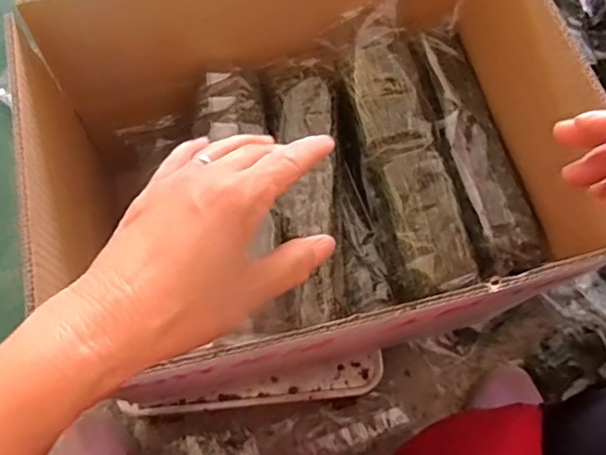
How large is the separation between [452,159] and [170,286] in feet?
1.20

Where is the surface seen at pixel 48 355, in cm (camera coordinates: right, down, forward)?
(-9.7, 4.9, 21.8)

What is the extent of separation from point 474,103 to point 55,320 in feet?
1.51

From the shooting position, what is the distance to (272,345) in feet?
1.14

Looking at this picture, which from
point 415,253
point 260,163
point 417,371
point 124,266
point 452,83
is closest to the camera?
point 124,266

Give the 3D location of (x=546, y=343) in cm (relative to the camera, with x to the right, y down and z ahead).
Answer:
(30.4, 14.4, 75.9)

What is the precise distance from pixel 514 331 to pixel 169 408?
1.483ft

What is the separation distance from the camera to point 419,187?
51.8cm

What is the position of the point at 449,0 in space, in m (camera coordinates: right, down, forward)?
(0.137, -0.213, 0.538)

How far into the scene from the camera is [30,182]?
15.03 inches

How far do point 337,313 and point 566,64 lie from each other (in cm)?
26.9

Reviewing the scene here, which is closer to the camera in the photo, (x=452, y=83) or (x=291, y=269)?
(x=291, y=269)

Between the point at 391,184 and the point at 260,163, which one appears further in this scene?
the point at 391,184

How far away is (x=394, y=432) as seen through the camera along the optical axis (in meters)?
0.71

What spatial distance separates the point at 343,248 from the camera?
544 millimetres

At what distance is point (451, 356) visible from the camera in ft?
2.51

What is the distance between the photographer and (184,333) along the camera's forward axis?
0.780 feet

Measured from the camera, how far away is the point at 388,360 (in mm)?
758

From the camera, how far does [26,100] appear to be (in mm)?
407

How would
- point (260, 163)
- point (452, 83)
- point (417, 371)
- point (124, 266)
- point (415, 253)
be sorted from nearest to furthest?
point (124, 266), point (260, 163), point (415, 253), point (452, 83), point (417, 371)

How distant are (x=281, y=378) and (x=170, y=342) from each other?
1.439ft

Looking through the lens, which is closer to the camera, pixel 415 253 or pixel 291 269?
pixel 291 269

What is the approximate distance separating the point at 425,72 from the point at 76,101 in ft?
1.16
